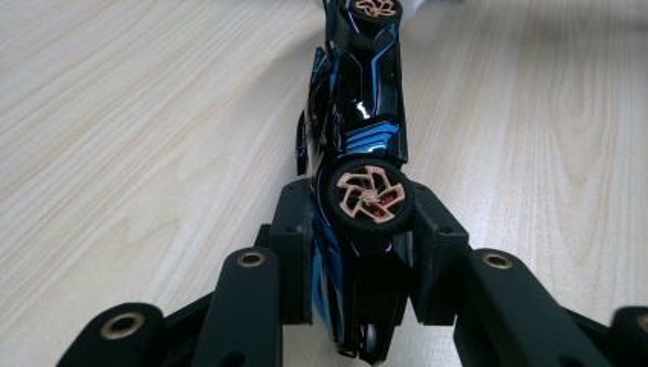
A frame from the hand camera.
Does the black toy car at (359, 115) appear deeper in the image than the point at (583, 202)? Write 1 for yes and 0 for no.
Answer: 0
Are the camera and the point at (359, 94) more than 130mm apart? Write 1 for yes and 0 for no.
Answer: 0
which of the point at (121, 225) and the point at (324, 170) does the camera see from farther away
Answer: point at (121, 225)
